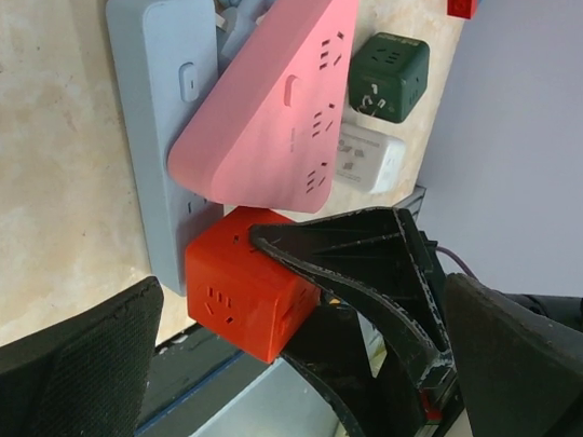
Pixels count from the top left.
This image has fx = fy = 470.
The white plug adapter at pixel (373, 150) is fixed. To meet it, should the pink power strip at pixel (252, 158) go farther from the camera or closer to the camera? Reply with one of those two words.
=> farther
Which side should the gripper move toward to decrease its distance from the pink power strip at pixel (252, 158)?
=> left
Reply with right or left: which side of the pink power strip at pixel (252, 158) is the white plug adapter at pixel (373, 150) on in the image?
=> right
